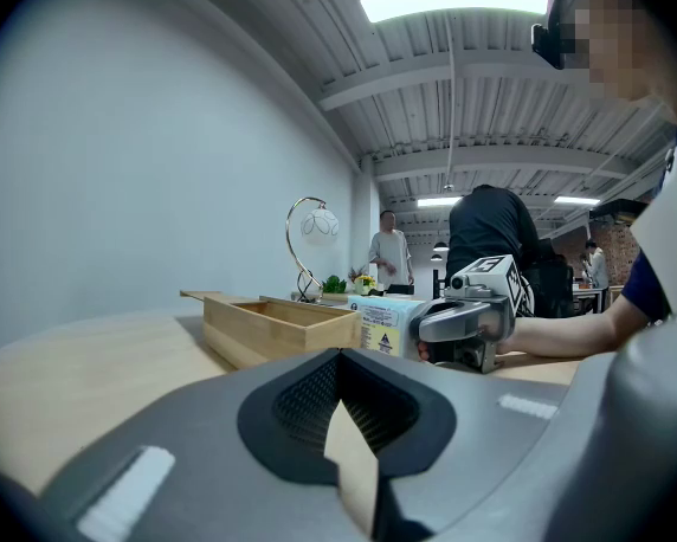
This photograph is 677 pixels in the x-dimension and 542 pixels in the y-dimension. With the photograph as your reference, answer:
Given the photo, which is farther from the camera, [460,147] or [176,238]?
[460,147]

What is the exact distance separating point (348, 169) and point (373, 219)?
0.819 m

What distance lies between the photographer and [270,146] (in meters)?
1.104

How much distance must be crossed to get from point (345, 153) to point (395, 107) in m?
0.926

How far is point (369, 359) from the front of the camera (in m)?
0.075

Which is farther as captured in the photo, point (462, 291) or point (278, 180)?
point (278, 180)

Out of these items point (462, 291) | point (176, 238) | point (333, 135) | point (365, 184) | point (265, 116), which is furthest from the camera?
point (365, 184)

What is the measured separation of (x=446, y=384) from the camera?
51 millimetres

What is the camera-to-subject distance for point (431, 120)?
73.43 inches

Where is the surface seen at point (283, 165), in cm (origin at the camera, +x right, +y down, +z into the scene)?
(-42.8, -82.9, 123.3)

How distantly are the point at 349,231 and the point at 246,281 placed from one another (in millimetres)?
1794

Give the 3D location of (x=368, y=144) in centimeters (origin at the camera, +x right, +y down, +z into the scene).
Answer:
(50.6, -207.3, 254.7)

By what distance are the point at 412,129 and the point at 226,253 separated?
284.8 centimetres

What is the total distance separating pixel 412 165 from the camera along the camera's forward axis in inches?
101.44

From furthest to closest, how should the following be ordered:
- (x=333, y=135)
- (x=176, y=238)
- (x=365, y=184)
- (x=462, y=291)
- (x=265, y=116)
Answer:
(x=365, y=184), (x=333, y=135), (x=265, y=116), (x=176, y=238), (x=462, y=291)

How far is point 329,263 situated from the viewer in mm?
1963

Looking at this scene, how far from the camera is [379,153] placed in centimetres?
269.6

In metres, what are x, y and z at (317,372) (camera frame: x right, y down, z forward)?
(-0.008, 0.042, 0.068)

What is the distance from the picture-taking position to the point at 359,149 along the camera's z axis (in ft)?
8.585

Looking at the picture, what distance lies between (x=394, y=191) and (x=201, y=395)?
171.49 inches

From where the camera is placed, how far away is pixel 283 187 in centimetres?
124.9

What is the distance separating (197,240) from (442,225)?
5367 mm

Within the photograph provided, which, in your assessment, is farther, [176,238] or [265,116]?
[265,116]
